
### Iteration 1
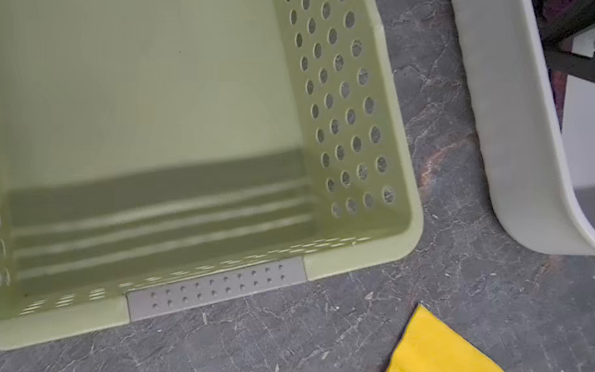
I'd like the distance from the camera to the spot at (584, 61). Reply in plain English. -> Depth: 34.7 cm.

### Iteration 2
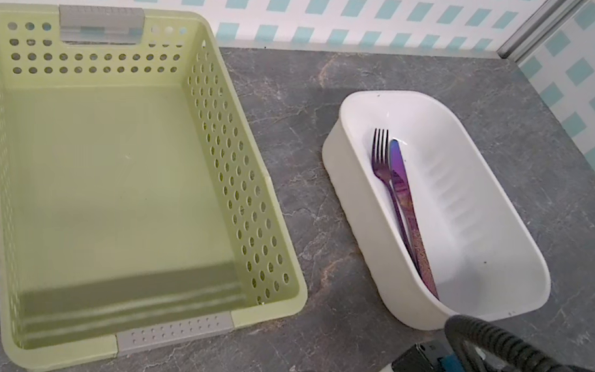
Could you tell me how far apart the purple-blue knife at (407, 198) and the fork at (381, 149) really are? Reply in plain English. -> About 6.5 cm.
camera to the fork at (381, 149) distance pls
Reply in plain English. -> About 57.8 cm.
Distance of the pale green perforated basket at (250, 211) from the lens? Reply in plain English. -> Close to 38.4 cm.
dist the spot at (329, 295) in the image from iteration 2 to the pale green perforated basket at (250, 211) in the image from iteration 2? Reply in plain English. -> Straight line: 12.0 cm.

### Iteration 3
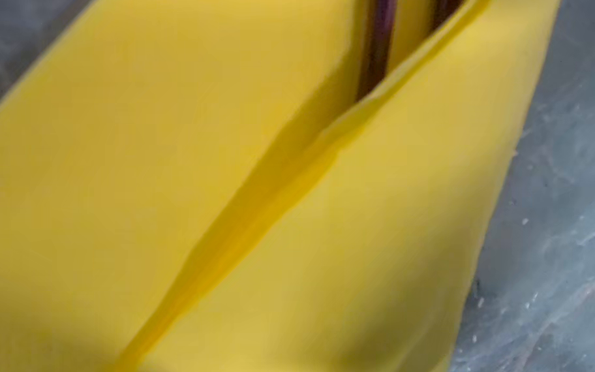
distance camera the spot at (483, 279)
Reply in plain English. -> The camera is 14.7 cm from the spot at (483, 279).

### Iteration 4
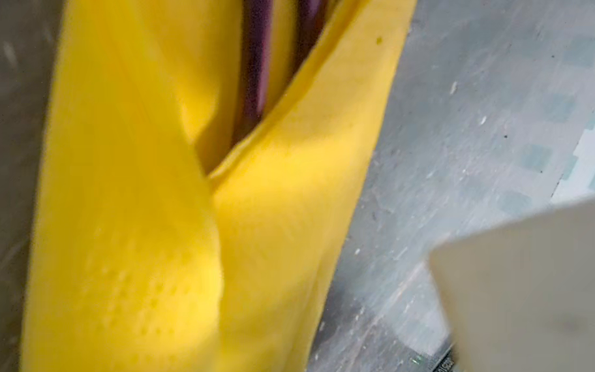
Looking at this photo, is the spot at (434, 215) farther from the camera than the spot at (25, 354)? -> Yes.
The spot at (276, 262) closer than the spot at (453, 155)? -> Yes.
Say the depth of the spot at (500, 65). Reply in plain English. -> It's 19.7 cm away.

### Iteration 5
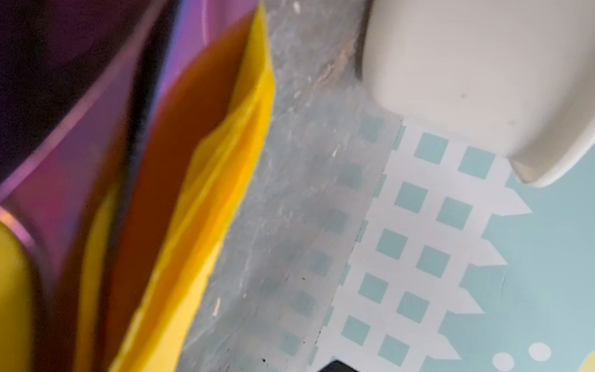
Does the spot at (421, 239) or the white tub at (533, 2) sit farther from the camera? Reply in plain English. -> Looks like the spot at (421, 239).
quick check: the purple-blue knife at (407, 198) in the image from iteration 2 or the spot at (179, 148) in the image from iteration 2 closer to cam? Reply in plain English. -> Should be the spot at (179, 148) in the image from iteration 2.

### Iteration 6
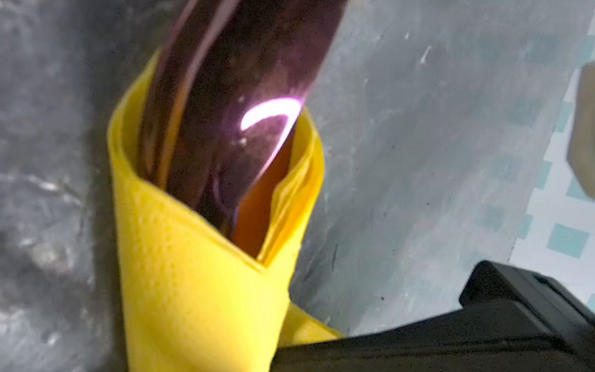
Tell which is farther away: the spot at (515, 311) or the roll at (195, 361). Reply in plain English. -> The spot at (515, 311), I'd say.
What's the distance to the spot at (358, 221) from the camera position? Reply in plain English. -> 16.5 cm or so.
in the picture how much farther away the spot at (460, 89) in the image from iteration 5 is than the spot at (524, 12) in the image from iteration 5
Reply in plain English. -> About 2.0 cm.
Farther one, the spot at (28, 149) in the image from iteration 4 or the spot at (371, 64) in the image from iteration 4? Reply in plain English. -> It would be the spot at (371, 64) in the image from iteration 4.
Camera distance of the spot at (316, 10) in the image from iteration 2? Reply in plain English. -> The camera is 64.6 cm from the spot at (316, 10) in the image from iteration 2.
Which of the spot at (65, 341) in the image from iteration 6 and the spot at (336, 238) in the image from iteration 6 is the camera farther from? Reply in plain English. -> That would be the spot at (336, 238) in the image from iteration 6.
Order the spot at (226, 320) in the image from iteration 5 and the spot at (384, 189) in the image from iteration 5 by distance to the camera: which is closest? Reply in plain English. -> The spot at (226, 320) in the image from iteration 5 is closer.
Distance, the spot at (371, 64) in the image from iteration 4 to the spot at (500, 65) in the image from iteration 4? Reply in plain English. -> Roughly 12.9 cm in a straight line.
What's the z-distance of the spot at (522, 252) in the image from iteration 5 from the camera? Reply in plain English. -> The depth is 57.7 cm.
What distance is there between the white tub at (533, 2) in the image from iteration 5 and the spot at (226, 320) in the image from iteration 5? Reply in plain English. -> I'd say 10.8 cm.
